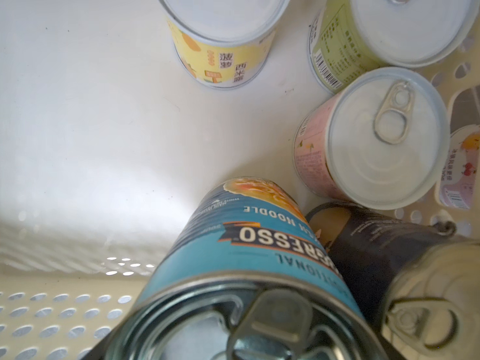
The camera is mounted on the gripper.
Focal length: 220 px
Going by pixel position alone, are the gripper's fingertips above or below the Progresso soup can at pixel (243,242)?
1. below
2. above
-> 1
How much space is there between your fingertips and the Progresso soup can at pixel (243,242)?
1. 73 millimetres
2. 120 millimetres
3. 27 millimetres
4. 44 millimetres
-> 4
